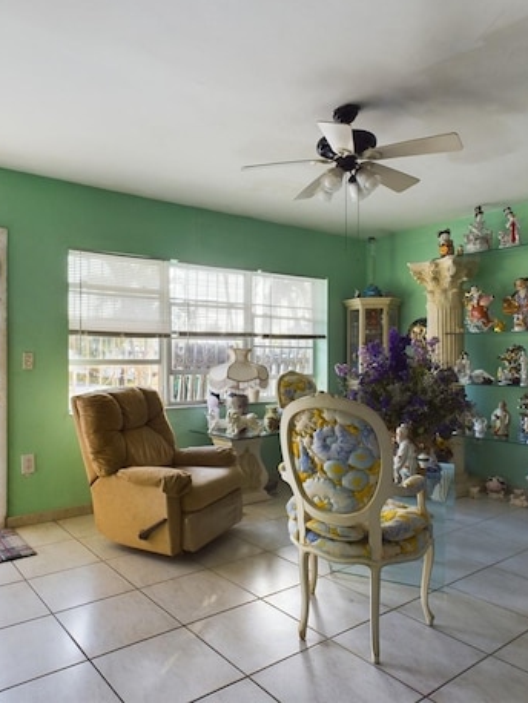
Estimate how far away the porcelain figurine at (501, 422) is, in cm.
444.5
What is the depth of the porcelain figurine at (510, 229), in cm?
436.3
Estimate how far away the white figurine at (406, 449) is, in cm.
260.5
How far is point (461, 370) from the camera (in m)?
4.717
